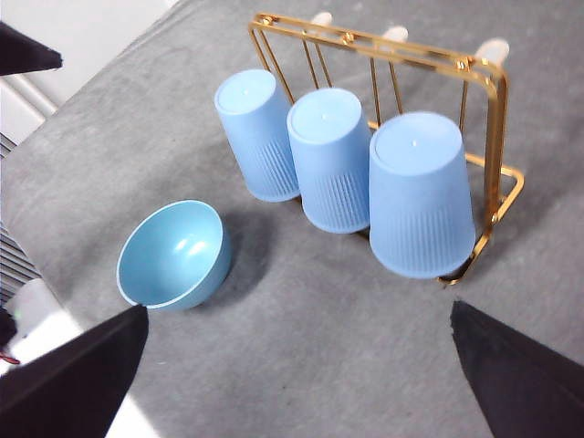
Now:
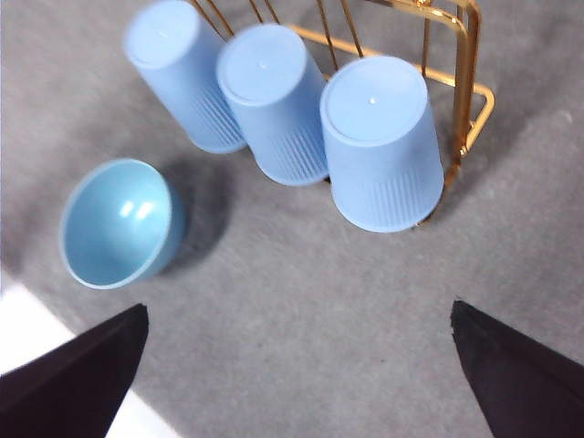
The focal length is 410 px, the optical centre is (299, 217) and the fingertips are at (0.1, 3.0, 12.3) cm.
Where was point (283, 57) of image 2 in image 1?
[341, 110]
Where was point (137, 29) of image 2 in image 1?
[226, 87]
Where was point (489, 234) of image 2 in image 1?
[520, 297]
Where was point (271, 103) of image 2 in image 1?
[328, 143]
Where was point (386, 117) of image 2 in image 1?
[425, 154]
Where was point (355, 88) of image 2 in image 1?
[400, 133]
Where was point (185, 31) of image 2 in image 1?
[265, 89]
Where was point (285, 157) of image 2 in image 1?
[332, 200]
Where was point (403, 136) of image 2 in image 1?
[439, 169]
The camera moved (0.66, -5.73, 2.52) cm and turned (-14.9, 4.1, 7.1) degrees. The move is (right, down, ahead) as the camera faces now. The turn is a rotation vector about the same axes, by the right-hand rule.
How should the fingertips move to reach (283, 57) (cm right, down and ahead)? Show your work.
Match in image 1: (341, 110)
Lens distortion: small
With the camera's turn undone = (341, 110) rotated by (14.9, -4.1, -7.1) degrees = (292, -17)
Parallax in y = -17 − 57 = -74 px
Pixels from centre = -17 − 217 = -234 px
Depth = (focal length × move down − pixels from centre × move ahead) / parallax = (410 × (-5.73) − (-234) × 2.52) / (-74) = (-2349.3 − (-589.68)) / (-74) = -1759.62 / (-74) = 23.8 cm
Right of the camera = (x − centre x) × depth / focal length = (283 − 299) × 23.8 / 410 = -0.9 cm
Down from the camera = (y − centre y) × depth / focal length = (57 − 217) × 23.8 / 410 = -9.3 cm
Offset = (right, down, depth) − fingertips = (-0.9, -9.3, 23.8) − (0.1, 3.0, 12.3) = (-1.0, -12.3, 11.5) cm
Would the fingertips close on that exact spot? no
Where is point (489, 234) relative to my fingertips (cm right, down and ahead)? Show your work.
Match in image 1: (520, 297)
Lens distortion: small
With the camera's turn undone = (520, 297) rotated by (14.9, -4.1, -7.1) degrees = (483, 164)
Parallax in y = 164 − 234 = -70 px
Pixels from centre = 164 − 217 = -53 px
Depth = (focal length × move down − pixels from centre × move ahead) / parallax = (410 × (-5.73) − (-53) × 2.52) / (-70) = (-2349.3 − (-133.56)) / (-70) = -2215.74 / (-70) = 31.7 cm
Right of the camera = (x − centre x) × depth / focal length = (489 − 299) × 31.7 / 410 = 14.7 cm
Down from the camera = (y − centre y) × depth / focal length = (234 − 217) × 31.7 / 410 = 1.3 cm
Offset = (right, down, depth) − fingertips = (14.7, 1.3, 31.7) − (0.1, 3.0, 12.3) = (14.6, -1.7, 19.4) cm
Would the fingertips close on that exact spot? no
